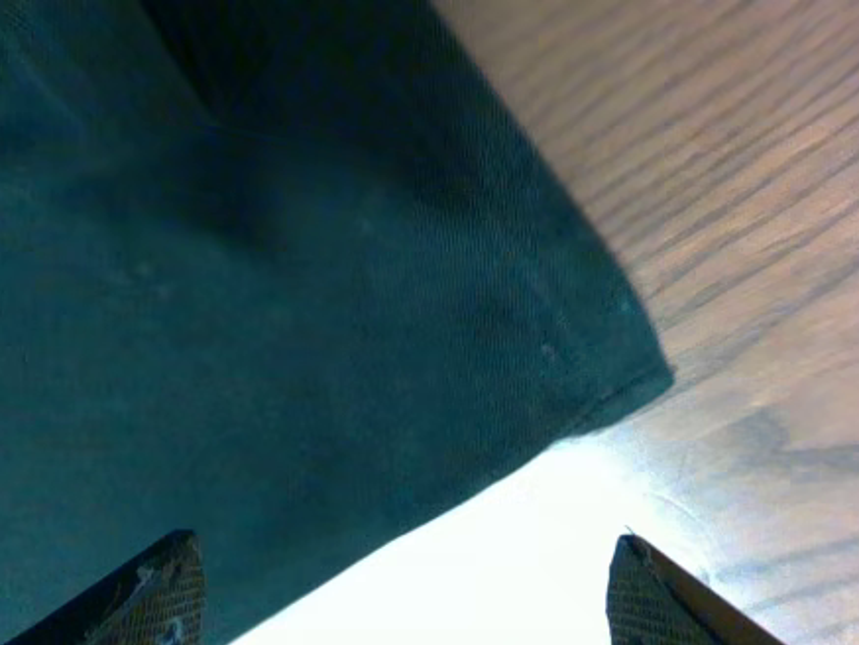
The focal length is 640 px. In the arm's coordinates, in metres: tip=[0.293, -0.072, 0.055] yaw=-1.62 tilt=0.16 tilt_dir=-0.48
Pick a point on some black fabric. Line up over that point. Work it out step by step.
Black fabric: pixel (240, 317)
Where the gripper would land: (390, 415)
Offset right in the image ≈ -0.034 m
Offset up in the image ≈ 0.025 m
Image right, in the arm's axes = (cos(yaw), sin(yaw)) = (cos(-1.62), sin(-1.62)) = (-0.049, -0.999)
Image up, in the arm's axes = (-sin(yaw), cos(yaw)) = (0.999, -0.049)
Move = offset right × image right + offset up × image up = -0.034 × (-0.049, -0.999) + 0.025 × (0.999, -0.049) = (0.027, 0.033) m
Goal = tip + move = (0.293, -0.072) + (0.027, 0.033) = (0.320, -0.039) m
Length of the move = √(0.027² + 0.033²) = 0.043 m
Lined up to begin with (within 0.02 m)? 0.043 ≥ 0.02, so no
